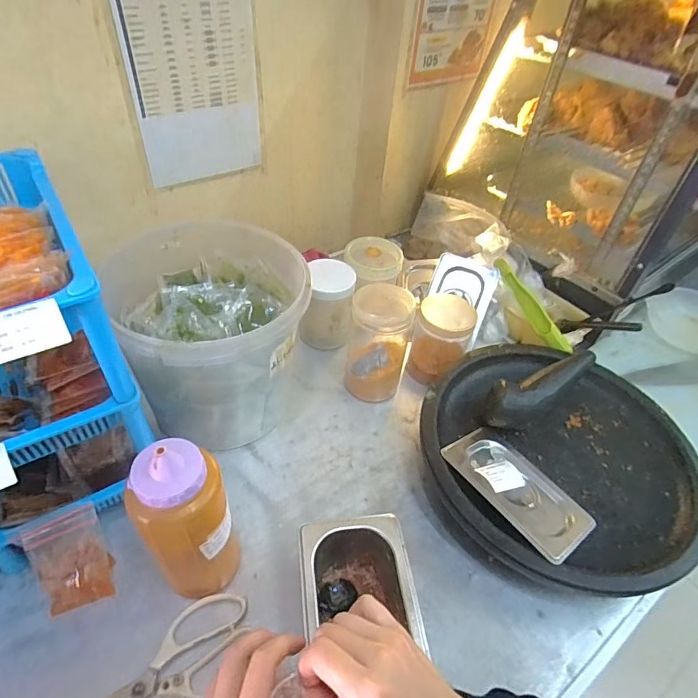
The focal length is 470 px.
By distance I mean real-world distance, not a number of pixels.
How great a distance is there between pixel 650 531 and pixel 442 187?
73.8 centimetres

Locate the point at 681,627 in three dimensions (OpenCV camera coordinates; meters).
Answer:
(0.978, 0.819, 1.378)

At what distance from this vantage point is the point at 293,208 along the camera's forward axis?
1.019 m

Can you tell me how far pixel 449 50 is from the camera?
0.886m

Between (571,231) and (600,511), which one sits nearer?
(600,511)

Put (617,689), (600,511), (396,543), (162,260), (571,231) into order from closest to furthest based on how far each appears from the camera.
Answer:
(396,543) → (600,511) → (162,260) → (571,231) → (617,689)

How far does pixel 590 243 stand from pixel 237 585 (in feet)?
2.533

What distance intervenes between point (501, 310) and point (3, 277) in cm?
73.4

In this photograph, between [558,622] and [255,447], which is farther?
[255,447]

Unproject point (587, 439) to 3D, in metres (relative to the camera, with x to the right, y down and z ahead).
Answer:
(0.350, 0.133, 0.689)

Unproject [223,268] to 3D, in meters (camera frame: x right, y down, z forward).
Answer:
(-0.181, -0.117, 0.679)

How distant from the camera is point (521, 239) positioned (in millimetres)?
940

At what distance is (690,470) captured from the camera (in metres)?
0.628

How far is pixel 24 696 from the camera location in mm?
463

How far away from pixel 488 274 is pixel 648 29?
41.0 cm

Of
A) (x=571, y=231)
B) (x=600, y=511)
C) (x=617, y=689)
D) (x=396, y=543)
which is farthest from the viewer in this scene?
(x=617, y=689)

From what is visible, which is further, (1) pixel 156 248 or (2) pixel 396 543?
(1) pixel 156 248

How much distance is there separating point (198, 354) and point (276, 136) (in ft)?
1.851

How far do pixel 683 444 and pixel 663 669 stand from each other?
117.5 cm

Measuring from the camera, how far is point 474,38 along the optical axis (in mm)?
909

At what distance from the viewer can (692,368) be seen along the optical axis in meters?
0.855

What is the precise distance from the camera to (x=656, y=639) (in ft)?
4.598

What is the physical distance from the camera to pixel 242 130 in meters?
0.837
